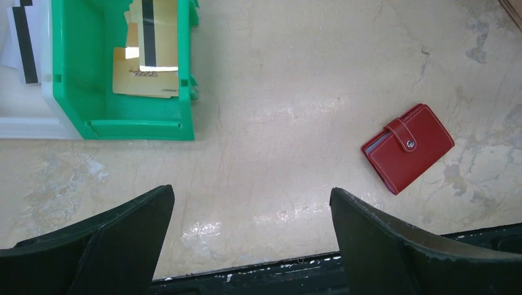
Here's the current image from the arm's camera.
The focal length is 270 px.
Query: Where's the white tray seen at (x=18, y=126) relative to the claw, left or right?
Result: left
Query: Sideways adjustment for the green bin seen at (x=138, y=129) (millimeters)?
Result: left 129 mm
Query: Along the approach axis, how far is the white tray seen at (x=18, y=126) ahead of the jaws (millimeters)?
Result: 122 mm
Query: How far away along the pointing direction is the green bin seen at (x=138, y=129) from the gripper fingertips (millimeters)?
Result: 127 mm
